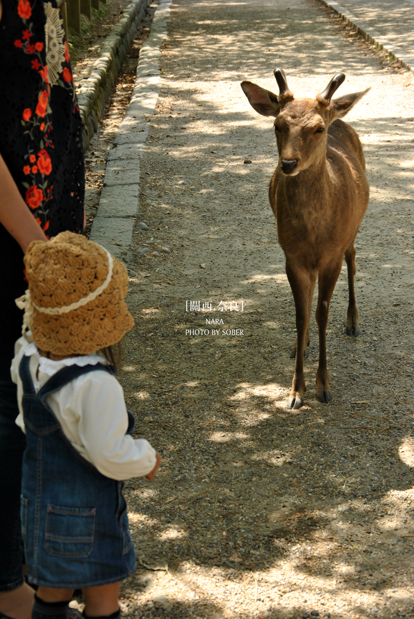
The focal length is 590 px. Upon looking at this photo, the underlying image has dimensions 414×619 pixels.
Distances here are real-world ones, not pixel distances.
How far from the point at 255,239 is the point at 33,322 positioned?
386cm

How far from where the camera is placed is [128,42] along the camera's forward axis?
12.0 meters

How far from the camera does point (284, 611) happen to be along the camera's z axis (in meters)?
2.15

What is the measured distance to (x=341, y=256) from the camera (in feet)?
11.2

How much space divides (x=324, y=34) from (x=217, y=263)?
900 cm

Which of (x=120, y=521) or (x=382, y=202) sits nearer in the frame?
(x=120, y=521)

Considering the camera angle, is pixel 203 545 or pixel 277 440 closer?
pixel 203 545

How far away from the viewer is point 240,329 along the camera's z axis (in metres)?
4.04

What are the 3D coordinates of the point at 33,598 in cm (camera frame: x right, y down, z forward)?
(-58, 96, 195)

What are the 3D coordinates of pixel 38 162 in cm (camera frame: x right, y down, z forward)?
(-49, -43, 171)

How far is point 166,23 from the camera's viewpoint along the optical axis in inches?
524

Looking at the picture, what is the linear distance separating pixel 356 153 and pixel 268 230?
1.39 meters

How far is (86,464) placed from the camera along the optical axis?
1562 mm

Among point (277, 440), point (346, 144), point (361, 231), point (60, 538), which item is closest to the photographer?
point (60, 538)

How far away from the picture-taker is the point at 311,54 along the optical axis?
10578 mm

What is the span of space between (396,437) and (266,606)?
1237 mm

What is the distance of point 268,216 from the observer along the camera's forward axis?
18.6ft

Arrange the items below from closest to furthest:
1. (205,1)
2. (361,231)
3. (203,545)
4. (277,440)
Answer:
(203,545), (277,440), (361,231), (205,1)

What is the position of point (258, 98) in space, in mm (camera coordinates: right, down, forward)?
(310, -1282, 3580)

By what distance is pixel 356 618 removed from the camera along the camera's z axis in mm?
2113

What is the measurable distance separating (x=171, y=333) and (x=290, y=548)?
74.6 inches

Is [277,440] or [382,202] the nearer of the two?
[277,440]

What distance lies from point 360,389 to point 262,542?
1.30 m
